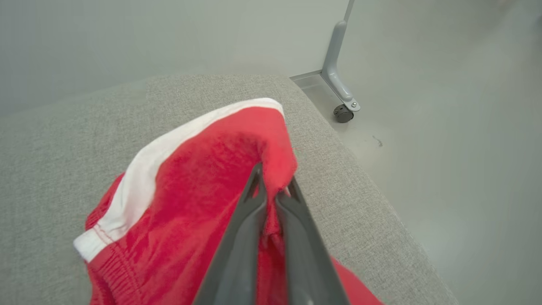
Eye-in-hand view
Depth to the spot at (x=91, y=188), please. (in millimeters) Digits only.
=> 196
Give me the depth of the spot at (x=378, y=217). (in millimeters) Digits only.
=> 214
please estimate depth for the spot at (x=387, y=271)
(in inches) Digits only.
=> 7.4
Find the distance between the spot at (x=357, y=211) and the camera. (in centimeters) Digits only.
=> 21.5
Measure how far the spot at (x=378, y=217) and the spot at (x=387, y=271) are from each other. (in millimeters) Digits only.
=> 46
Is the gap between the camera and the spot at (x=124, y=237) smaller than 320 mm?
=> yes
